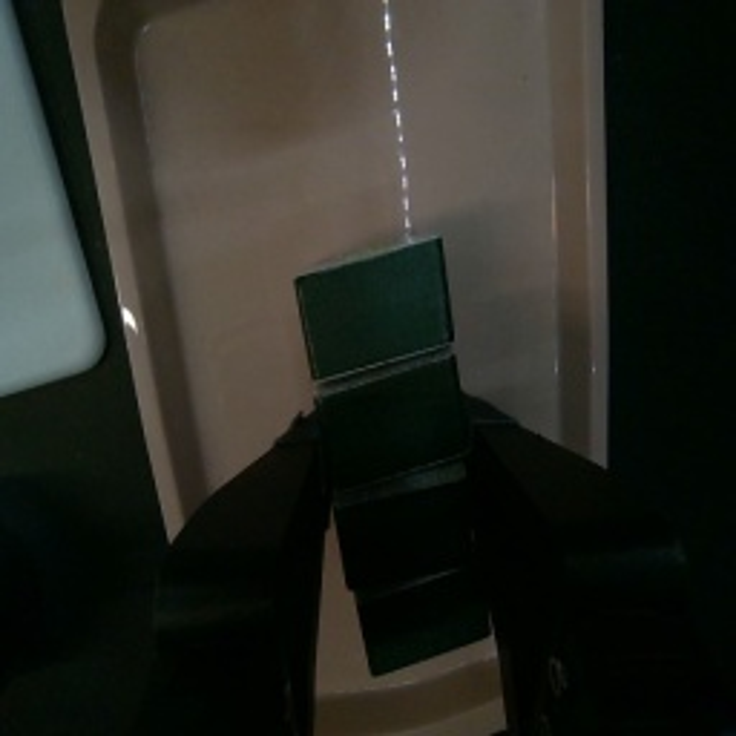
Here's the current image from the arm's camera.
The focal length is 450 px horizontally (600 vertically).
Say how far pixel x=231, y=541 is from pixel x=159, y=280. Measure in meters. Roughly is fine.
About 0.09 m.
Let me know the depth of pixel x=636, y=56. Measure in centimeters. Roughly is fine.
About 15 cm.
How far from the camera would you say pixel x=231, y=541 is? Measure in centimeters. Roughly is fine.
About 8 cm.
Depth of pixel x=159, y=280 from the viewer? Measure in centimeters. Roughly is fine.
About 15 cm.
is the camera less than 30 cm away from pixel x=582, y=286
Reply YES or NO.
YES.
